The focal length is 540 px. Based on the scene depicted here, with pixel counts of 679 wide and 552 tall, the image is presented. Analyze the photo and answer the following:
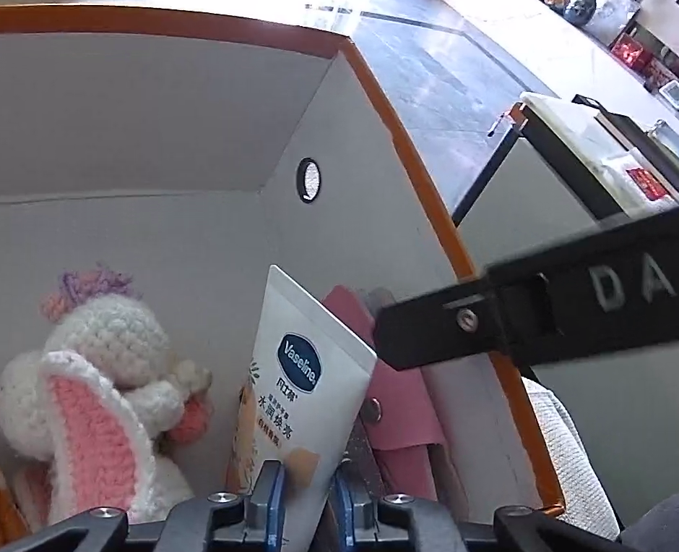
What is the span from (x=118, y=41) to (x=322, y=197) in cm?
12.8

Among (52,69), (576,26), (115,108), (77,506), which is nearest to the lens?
(77,506)

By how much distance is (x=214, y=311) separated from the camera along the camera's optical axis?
0.878ft

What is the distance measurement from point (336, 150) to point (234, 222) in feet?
0.26

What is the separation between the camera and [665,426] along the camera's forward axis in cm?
62.1

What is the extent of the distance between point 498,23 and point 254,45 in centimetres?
244.0

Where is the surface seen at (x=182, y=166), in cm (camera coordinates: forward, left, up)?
(28.3, 8.5, 6.1)

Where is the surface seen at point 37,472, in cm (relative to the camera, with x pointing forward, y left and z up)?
(15.8, 10.6, -6.6)

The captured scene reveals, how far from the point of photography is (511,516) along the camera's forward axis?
8.8cm

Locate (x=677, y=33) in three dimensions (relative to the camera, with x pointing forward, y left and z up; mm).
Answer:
(1786, -1425, 1074)

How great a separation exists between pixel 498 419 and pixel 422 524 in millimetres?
98

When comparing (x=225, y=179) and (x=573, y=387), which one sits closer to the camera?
(x=225, y=179)

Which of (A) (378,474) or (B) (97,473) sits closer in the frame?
(B) (97,473)

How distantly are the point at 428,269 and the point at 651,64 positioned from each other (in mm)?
2362

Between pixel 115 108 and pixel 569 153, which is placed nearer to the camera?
pixel 115 108

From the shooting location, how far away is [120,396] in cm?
14.2

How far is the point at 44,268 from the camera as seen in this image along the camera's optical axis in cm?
23.8

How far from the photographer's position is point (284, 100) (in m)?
0.27

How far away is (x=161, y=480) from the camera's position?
142 mm

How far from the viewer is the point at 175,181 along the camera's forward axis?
291mm

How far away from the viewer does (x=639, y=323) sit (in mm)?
70

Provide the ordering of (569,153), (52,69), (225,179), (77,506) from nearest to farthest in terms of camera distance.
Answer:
(77,506) < (52,69) < (225,179) < (569,153)

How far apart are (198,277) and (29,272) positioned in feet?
0.29
